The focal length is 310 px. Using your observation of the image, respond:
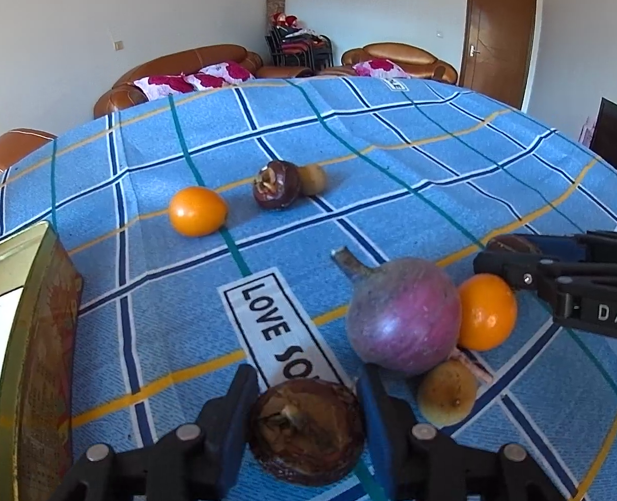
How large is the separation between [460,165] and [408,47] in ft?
12.321

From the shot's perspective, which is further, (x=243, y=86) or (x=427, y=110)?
(x=427, y=110)

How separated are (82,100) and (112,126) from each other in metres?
2.445

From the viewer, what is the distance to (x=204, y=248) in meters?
0.202

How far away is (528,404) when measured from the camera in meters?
0.111

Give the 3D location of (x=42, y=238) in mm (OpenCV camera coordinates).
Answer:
(-160, -15, 138)

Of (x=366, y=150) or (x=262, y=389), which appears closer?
(x=262, y=389)

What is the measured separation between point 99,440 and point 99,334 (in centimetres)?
6.7

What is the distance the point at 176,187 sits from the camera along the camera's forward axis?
0.258m

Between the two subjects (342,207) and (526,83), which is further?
(526,83)

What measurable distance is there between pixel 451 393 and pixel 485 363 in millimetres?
45

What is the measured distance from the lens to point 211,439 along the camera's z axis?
70 mm

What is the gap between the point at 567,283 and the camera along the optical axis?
0.292 ft

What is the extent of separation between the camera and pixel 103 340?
14.5cm

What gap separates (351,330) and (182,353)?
0.084 meters

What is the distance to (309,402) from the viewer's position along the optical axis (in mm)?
93

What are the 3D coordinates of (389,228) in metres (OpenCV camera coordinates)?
(0.057, -0.017, 0.216)

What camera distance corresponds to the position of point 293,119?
336 millimetres

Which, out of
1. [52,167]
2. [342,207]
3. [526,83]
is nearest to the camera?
[342,207]

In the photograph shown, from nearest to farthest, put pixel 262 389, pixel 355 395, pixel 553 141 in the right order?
1. pixel 355 395
2. pixel 262 389
3. pixel 553 141

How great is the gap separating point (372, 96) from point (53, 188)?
16.02 inches

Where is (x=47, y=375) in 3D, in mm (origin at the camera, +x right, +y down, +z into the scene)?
(-128, 55, 102)

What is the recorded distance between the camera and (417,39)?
3114mm
